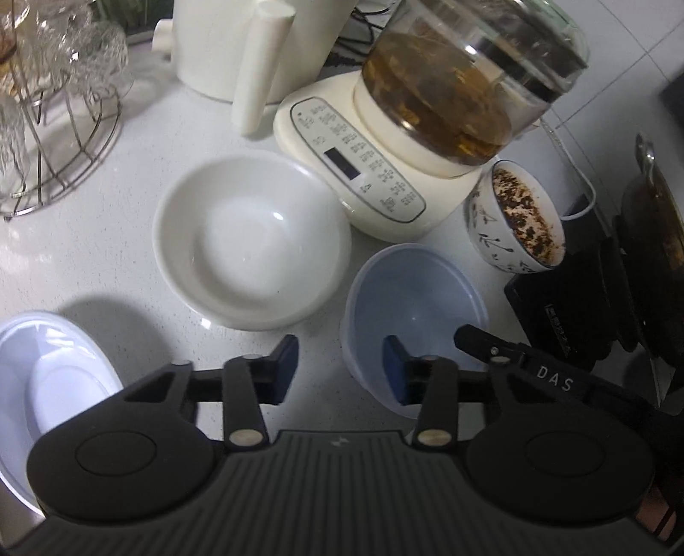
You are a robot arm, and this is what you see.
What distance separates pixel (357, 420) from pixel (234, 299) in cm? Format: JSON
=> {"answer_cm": 12.1}
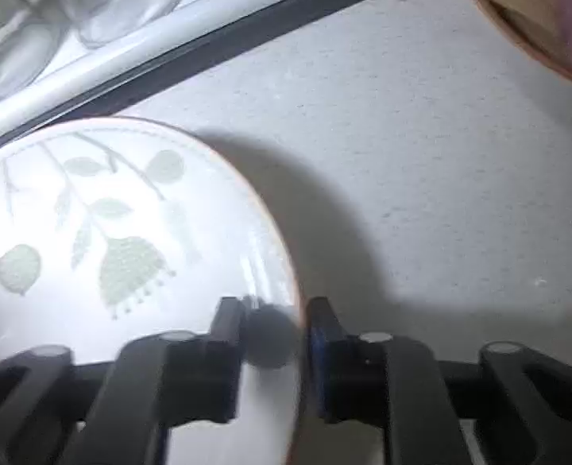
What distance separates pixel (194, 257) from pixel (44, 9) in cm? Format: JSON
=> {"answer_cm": 19.5}
